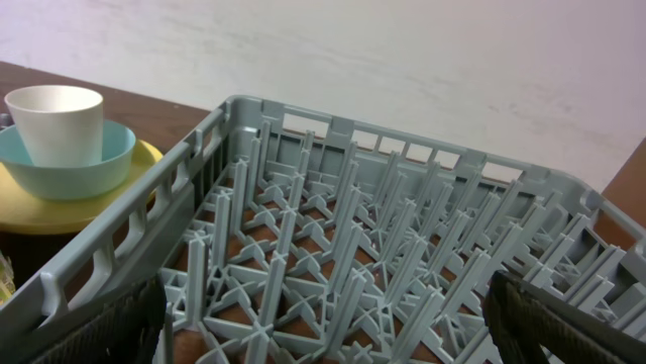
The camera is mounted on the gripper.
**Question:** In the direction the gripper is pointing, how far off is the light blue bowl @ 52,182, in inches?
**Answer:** Approx. 7.8 in

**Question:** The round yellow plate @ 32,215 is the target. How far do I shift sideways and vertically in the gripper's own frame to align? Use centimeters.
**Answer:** Left 26.5 cm and down 8.2 cm

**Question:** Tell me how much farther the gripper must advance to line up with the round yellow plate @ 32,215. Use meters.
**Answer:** Approx. 0.184 m

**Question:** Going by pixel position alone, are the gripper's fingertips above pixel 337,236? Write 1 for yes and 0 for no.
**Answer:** 0

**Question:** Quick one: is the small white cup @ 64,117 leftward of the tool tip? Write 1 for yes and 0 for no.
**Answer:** 1

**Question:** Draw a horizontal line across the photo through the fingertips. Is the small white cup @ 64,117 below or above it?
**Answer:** Above

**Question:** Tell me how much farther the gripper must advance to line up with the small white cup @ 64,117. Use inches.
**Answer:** Approx. 8.7 in

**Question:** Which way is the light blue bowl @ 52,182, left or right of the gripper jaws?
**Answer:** Left

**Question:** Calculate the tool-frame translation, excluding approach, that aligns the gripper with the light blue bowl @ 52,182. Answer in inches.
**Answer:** Left 9.8 in and down 2.2 in

